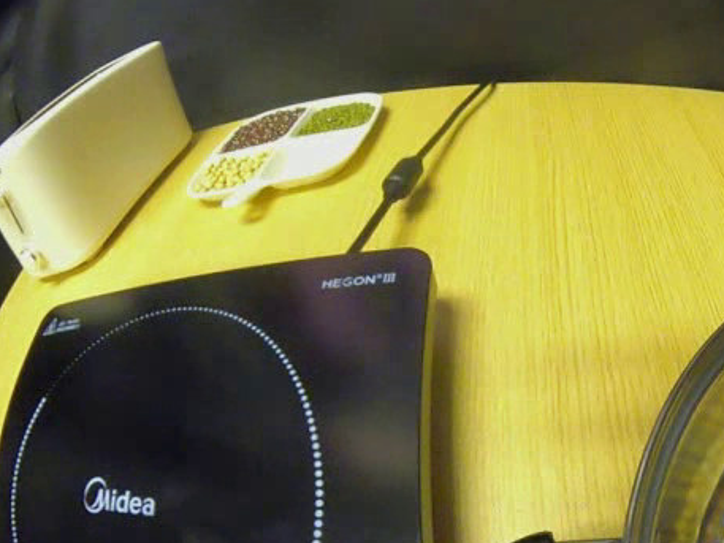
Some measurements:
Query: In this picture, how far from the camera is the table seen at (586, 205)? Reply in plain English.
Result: The table seen at (586, 205) appears at a camera distance of 28.7 cm.
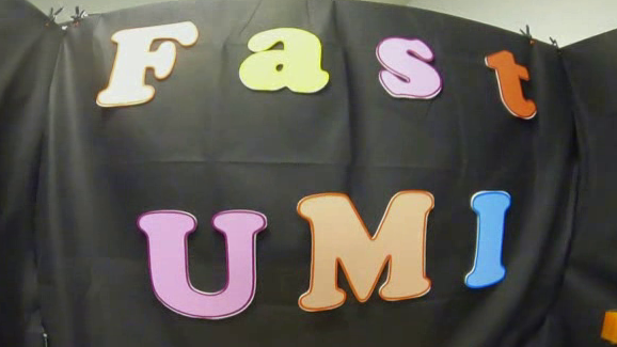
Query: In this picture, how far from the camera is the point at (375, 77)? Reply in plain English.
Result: The point at (375, 77) appears at a camera distance of 84.4 cm.
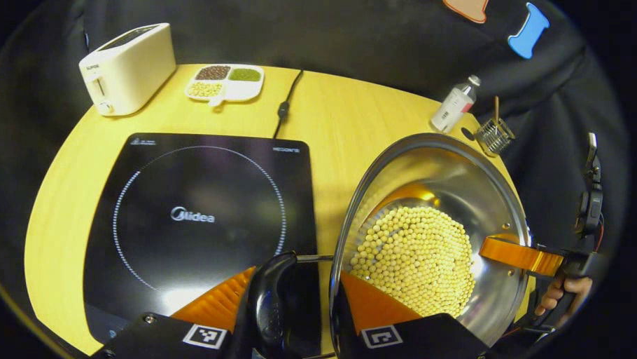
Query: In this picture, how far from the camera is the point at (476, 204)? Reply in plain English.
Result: The point at (476, 204) appears at a camera distance of 22.0 cm.
